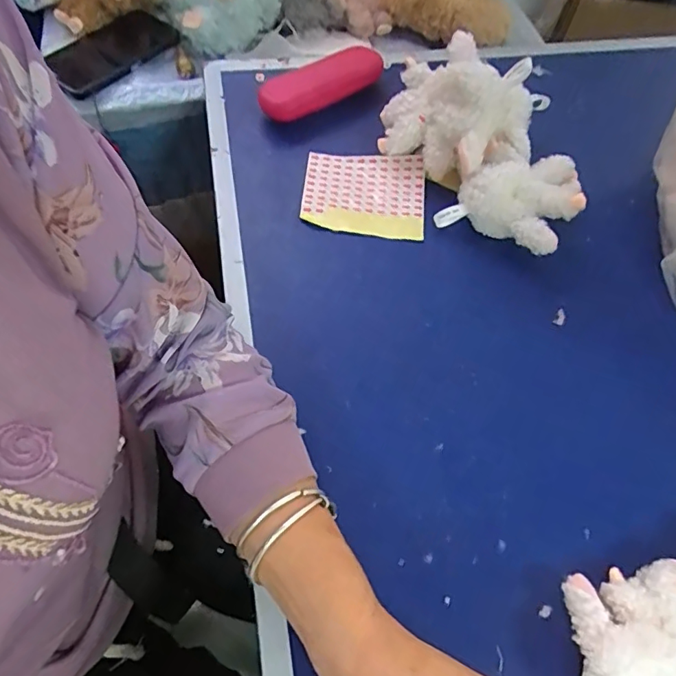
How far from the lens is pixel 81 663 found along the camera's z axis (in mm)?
380

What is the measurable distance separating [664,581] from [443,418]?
178 millimetres

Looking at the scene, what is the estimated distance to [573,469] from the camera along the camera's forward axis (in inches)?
15.52

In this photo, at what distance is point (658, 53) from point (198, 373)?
0.71m

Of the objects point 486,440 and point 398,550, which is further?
point 486,440

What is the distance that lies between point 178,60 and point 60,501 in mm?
541

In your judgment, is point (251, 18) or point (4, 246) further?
point (251, 18)

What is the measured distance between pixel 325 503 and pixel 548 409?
0.21m

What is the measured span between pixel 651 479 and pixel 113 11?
28.86 inches

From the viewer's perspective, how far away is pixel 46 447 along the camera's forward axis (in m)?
0.22

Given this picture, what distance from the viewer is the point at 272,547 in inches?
11.63

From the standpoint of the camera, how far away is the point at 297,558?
0.952ft

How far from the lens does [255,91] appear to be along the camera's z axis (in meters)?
0.56

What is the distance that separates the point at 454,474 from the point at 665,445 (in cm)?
16.8

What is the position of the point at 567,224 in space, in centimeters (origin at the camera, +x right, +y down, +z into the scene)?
(21.4, -10.6, 47.2)

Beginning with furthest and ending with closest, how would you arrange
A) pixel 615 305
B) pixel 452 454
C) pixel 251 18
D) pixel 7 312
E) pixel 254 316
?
pixel 251 18, pixel 615 305, pixel 254 316, pixel 452 454, pixel 7 312

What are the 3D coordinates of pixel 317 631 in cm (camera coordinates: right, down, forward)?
(-1.1, 15.7, 27.1)

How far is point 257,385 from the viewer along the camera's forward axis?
345 millimetres

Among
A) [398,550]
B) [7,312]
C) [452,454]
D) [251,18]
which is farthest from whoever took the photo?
[251,18]

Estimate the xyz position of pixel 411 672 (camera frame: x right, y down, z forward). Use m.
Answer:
(0.036, 0.162, 0.245)

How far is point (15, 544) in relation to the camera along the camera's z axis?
22.4 centimetres

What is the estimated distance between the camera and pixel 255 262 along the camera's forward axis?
46.1cm

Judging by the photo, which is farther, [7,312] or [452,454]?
[452,454]
